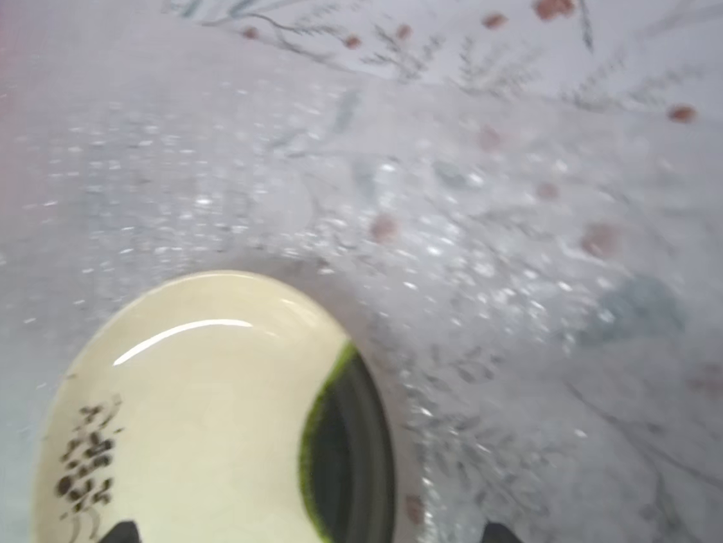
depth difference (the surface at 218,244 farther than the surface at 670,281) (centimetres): 7.9
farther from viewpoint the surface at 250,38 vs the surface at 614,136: surface at 250,38
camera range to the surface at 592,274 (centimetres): 15.5
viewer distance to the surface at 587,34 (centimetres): 18.7
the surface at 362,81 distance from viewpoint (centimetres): 22.4
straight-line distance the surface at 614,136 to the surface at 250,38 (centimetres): 21.1
